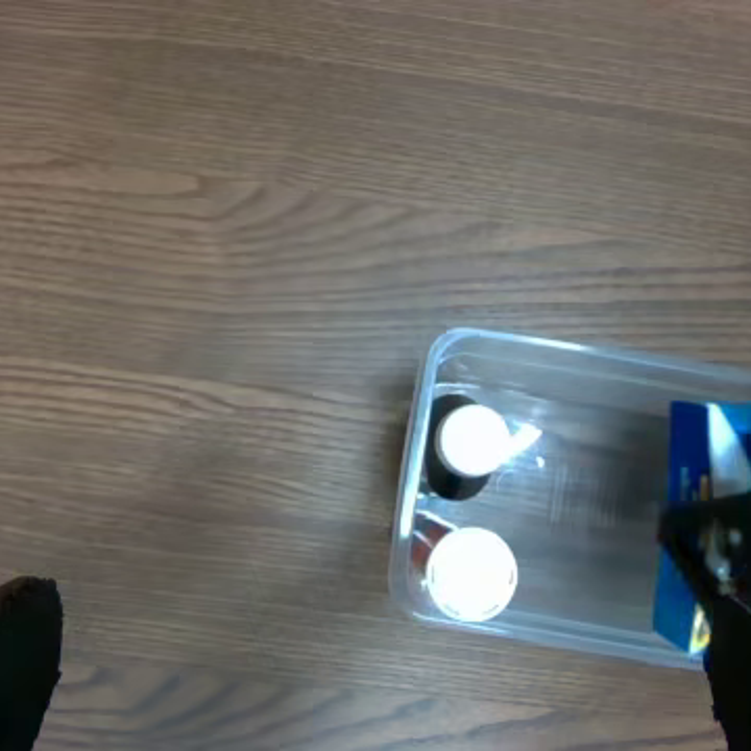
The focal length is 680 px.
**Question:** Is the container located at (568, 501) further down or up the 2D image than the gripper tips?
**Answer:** Up

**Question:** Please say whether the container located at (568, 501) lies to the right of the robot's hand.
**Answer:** Yep

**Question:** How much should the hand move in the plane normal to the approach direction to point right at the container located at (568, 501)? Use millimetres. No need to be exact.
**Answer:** 111 to the right, then 170 down

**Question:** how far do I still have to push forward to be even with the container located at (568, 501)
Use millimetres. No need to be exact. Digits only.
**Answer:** 256

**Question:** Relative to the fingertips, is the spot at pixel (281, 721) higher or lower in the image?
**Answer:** Lower

